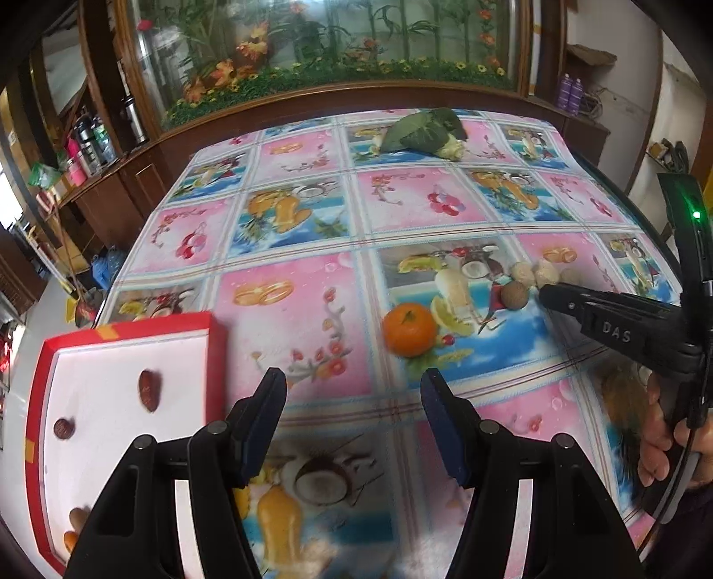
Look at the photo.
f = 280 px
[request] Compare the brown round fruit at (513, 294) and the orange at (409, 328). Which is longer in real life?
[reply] orange
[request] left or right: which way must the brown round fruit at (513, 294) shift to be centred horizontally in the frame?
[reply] left
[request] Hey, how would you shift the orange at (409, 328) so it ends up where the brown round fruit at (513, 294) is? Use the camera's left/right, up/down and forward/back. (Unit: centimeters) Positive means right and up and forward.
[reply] (+8.7, +2.2, +2.0)
